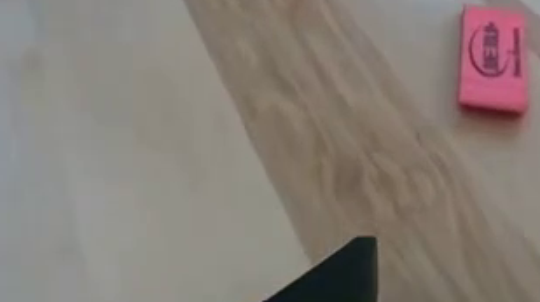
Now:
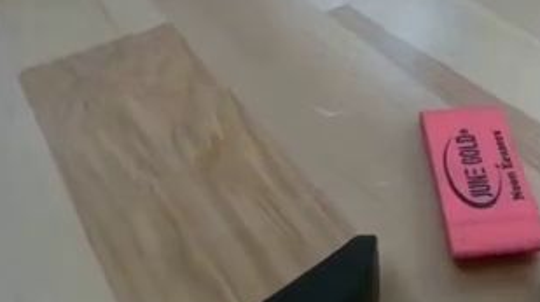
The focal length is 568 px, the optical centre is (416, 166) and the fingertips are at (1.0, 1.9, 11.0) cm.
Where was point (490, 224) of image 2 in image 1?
[491, 88]
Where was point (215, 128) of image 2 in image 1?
out of view
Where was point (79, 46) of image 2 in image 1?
out of view
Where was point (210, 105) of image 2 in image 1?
out of view
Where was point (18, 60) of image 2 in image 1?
out of view
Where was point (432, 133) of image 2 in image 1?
[467, 22]
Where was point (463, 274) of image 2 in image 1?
[467, 121]
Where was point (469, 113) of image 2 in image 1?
[498, 12]
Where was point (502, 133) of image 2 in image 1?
[519, 30]
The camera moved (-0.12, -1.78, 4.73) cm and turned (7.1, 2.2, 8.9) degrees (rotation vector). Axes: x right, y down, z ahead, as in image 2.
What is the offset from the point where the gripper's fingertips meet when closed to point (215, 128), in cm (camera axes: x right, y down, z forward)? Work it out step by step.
Same point in image 1: out of view, so can't triangulate
Estimated depth ≈ 14.6 cm
Right of the camera = (x - centre x) * depth / focal length = (215 - 416) * 14.6 / 568 = -5.2 cm
Down from the camera = (y - centre y) * depth / focal length = (128 - 166) * 14.6 / 568 = -1.0 cm
From the fingertips = (right, down, depth) - fingertips = (-5.2, -1.0, 14.6) - (1.0, 1.9, 11.0) = (-6.2, -2.9, 3.6) cm
If I closed now, would that point be between the fingertips? no
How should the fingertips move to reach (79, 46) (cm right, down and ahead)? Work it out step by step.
Same point in image 1: out of view, so can't triangulate
Estimated depth ≈ 17.4 cm
Right of the camera = (x - centre x) * depth / focal length = (79 - 416) * 17.4 / 568 = -10.3 cm
Down from the camera = (y - centre y) * depth / focal length = (46 - 166) * 17.4 / 568 = -3.7 cm
From the fingertips = (right, down, depth) - fingertips = (-10.3, -3.7, 17.4) - (1.0, 1.9, 11.0) = (-11.3, -5.6, 6.4) cm
If I closed now, would that point be between the fingertips? no
